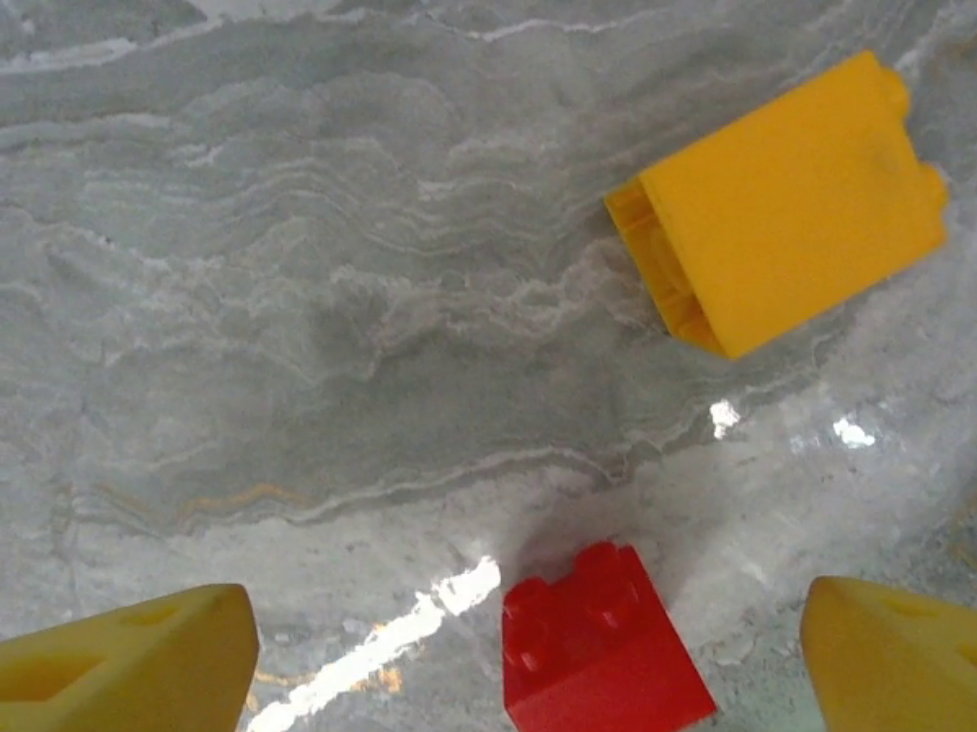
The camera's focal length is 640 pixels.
Q1. Which direction should the small red lego at pixel column 604, row 680 be nudged, left or right, to bring it sideways toward the orange-yellow block at pixel column 806, row 201 in the picture?
A1. Right.

Q2. Suppose a light puff of air blows the orange-yellow block at pixel column 806, row 201 slightly toward the camera's left. Do the orange-yellow block at pixel column 806, row 201 and the small red lego at pixel column 604, row 680 end up closer together or further apart?
A2. Closer together.

Q3. Which is nearer to bumping into the top border of the picture: the small red lego at pixel column 604, row 680 or the orange-yellow block at pixel column 806, row 201?
A3. The orange-yellow block.

Q4. If y increases upward from the bottom of the image, is the y of the small red lego at pixel column 604, row 680 minus the y of the orange-yellow block at pixel column 806, row 201 positive or negative?
A4. Negative.

